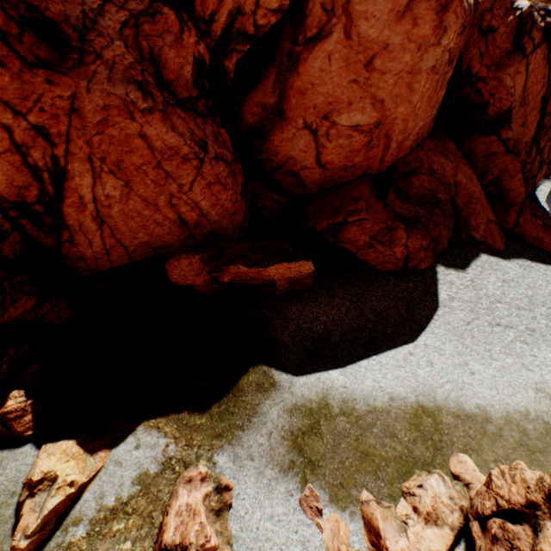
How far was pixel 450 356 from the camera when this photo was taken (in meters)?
11.1

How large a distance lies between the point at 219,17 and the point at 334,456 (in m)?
17.1

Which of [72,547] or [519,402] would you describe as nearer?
[72,547]

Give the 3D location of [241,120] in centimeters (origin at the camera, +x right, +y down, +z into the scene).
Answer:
(-184, -840, 1490)

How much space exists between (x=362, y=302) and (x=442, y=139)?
1312cm

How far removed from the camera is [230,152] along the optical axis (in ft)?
43.9

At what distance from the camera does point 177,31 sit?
11477 millimetres

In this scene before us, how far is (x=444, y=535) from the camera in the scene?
23.1 feet

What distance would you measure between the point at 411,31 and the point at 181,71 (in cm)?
1120

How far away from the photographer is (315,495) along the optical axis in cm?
793

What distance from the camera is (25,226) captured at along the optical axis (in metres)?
10.7

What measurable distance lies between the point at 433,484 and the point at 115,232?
14.6m

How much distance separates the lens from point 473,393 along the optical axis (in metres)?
9.99

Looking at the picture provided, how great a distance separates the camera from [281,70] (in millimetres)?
13719

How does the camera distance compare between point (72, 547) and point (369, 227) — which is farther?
point (369, 227)

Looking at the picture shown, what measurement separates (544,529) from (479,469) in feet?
7.80

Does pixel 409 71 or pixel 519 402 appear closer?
pixel 519 402

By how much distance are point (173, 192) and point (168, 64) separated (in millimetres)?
5226

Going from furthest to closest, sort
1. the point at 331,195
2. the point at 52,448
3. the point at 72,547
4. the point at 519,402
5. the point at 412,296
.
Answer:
the point at 331,195
the point at 412,296
the point at 519,402
the point at 52,448
the point at 72,547

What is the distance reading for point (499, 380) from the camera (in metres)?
10.5

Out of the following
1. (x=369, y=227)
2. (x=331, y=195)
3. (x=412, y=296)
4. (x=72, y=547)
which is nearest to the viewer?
(x=72, y=547)

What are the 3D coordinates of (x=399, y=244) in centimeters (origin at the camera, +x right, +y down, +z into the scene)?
(631, -155, 1398)

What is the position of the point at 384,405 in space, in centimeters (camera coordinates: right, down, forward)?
(380, 456, 962)
